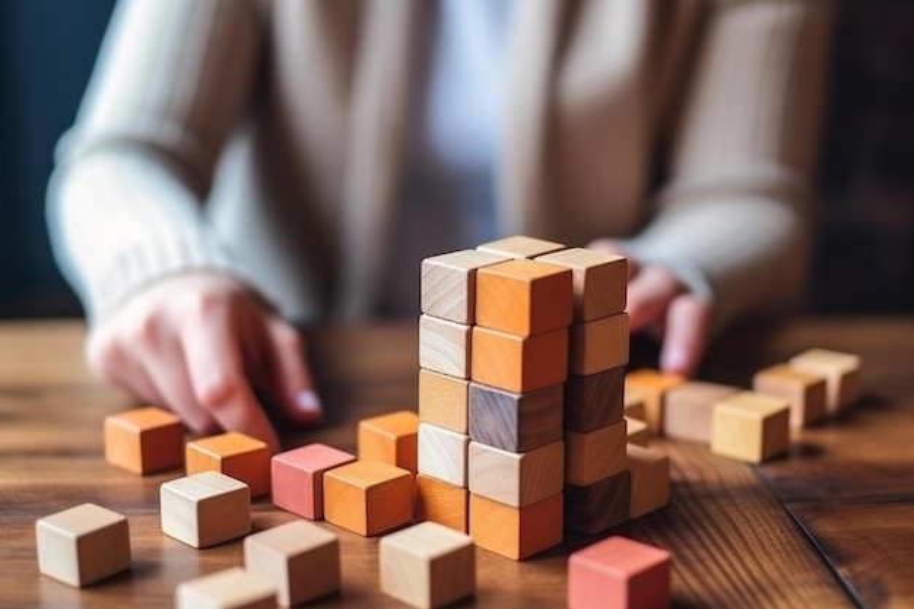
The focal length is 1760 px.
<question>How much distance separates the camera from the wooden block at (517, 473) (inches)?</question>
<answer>About 25 inches</answer>
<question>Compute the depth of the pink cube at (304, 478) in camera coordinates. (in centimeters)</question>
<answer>About 69 centimeters</answer>
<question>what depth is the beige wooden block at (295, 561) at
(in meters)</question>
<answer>About 0.61 meters</answer>
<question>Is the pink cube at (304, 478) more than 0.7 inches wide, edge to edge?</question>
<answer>Yep</answer>
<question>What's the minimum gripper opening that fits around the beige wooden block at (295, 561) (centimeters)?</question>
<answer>About 3 centimeters</answer>
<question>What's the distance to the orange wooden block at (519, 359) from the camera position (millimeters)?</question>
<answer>About 630 millimeters</answer>
